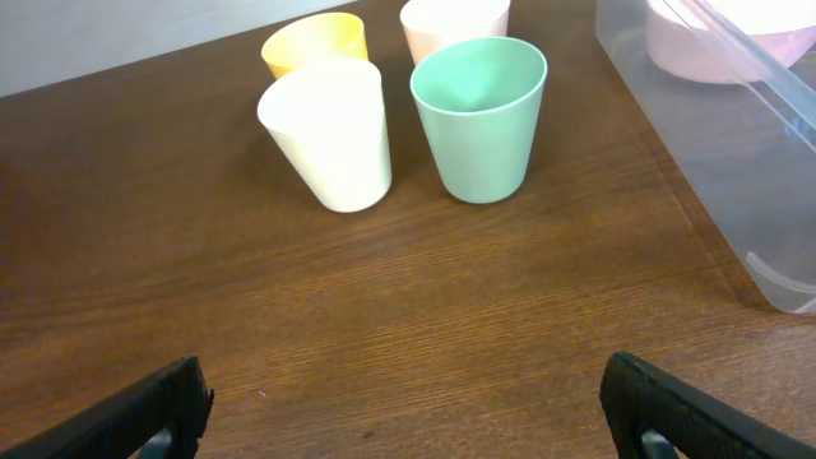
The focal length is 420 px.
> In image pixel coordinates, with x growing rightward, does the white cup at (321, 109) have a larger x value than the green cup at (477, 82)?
no
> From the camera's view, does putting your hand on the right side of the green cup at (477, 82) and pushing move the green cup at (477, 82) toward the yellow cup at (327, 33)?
yes
